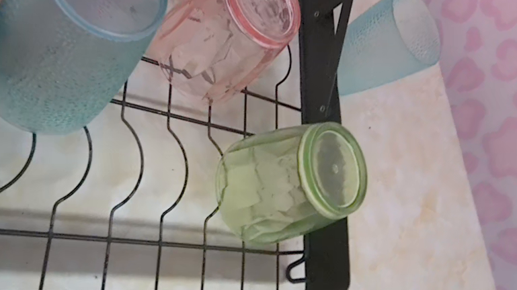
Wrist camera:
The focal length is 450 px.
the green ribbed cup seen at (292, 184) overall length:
11.6 centimeters
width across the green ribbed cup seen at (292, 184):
7.2 centimeters
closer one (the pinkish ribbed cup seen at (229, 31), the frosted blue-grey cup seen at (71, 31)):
the frosted blue-grey cup
